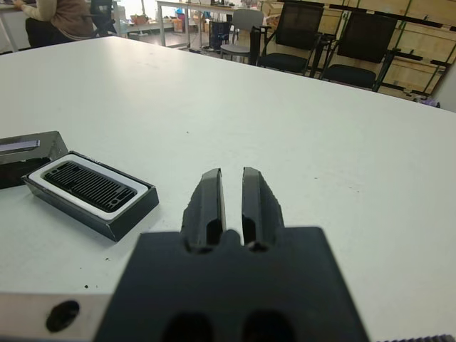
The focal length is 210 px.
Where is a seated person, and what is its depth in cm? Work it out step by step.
Location: (60, 14)
Edges: (25, 24), (89, 13)
Size in the image = sqrt((89 - 25)^2 + (24 - 13)^2) = 65 px
Physical size ≈ 54.1 cm
Distance from the camera = focal length * physical size / size in the image = 210 * 54.1 / 65 = 174.8 cm
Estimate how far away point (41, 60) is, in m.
0.52
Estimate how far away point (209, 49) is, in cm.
372.4
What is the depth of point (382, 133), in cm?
34.4
